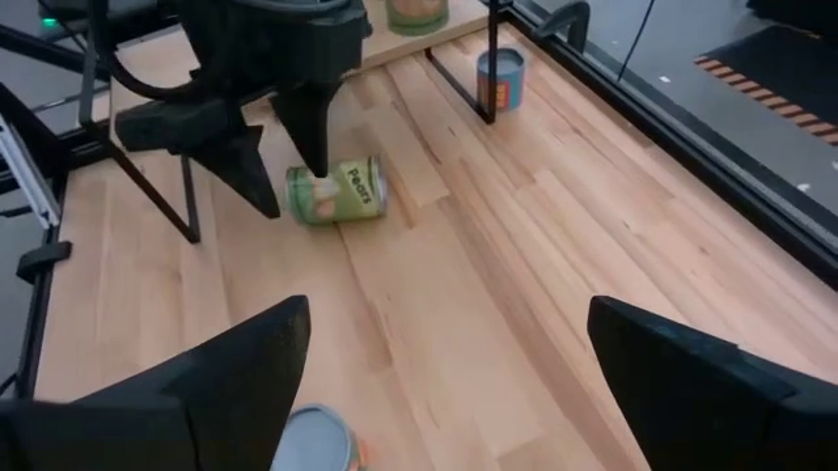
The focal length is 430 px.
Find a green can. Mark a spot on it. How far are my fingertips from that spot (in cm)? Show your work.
Where the fingertips would meet: at (456, 311), depth ≈ 10.9 cm
Green can: at (345, 196), depth ≈ 45.2 cm
Ahead = object depth − fingertip depth = 45.2 − 10.9 = 34.3 cm
Right of the fingertips ≈ -8.5 cm
Down from the fingertips ≈ -6.3 cm
Total distance = √(ahead² + right² + down²) = √(34.3² + (-8.5)² + (-6.3)²) = 35.9 cm
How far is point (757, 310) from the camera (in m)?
0.378
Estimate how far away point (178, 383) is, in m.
0.062
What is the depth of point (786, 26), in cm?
206.5
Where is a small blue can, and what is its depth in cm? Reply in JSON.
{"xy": [511, 59], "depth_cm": 55.0}
